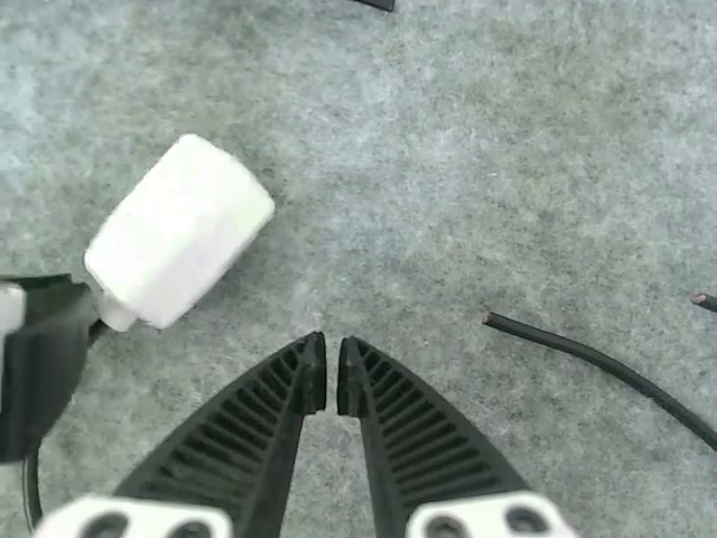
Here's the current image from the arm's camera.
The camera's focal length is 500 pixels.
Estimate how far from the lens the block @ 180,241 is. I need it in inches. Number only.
5.2
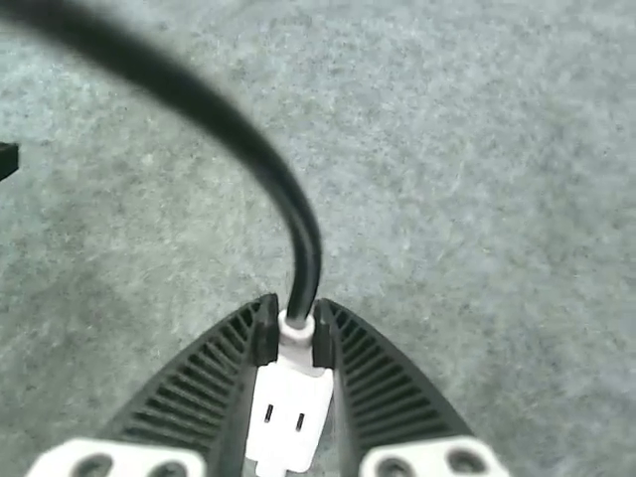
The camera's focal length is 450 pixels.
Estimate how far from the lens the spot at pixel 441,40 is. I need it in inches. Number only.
9.1
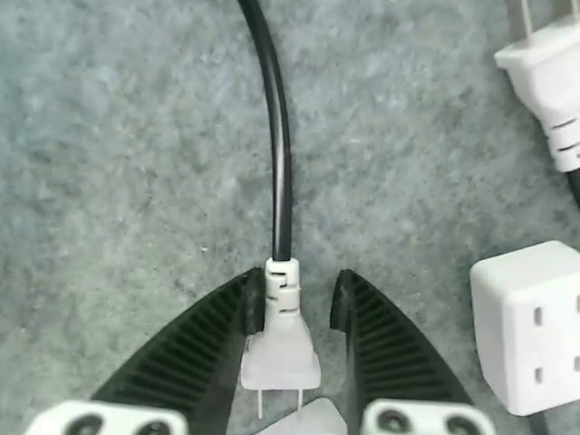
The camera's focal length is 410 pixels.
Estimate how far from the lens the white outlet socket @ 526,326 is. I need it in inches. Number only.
4.3
